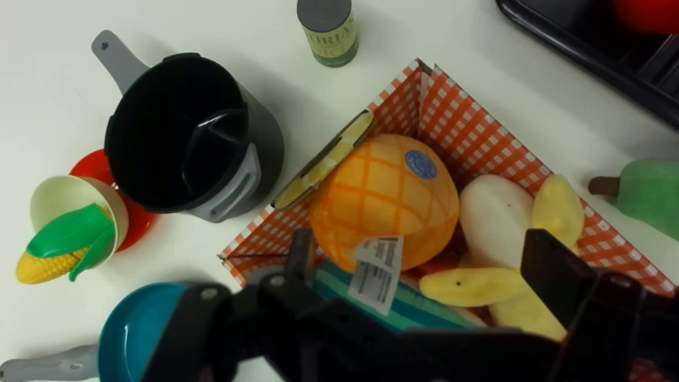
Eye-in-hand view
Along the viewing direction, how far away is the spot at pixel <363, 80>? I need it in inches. The spot at pixel <363, 80> sits about 13.6 inches away.
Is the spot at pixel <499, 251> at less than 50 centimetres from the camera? yes
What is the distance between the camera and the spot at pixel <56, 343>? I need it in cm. Approximately 35.3 centimetres.
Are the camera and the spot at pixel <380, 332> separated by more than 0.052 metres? yes
